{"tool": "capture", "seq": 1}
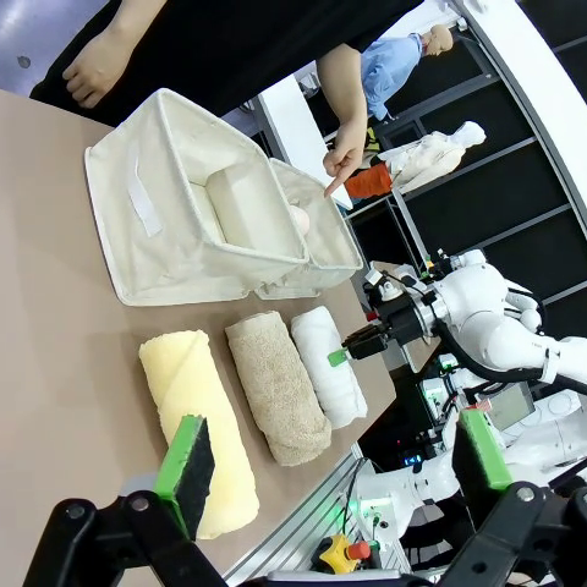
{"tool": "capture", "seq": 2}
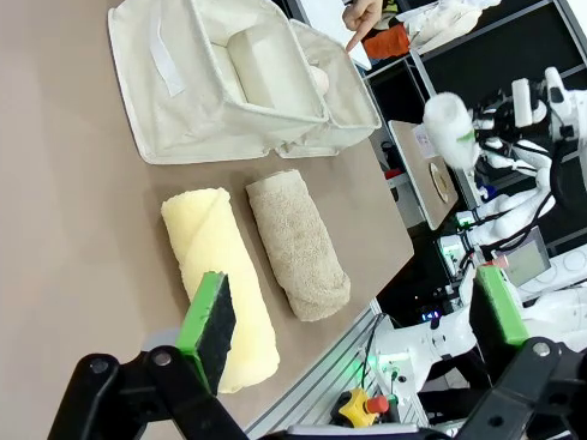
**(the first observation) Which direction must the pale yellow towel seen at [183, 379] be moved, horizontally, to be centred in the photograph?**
right

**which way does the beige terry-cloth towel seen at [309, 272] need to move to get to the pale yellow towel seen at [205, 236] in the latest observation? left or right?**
left

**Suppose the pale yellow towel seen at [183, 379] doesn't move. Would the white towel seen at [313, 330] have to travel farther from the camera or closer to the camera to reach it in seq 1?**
closer

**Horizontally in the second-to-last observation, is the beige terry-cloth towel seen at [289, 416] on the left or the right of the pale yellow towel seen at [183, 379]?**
right

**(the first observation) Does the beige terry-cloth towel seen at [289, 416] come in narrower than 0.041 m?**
no

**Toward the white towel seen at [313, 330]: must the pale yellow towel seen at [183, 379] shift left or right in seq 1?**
right

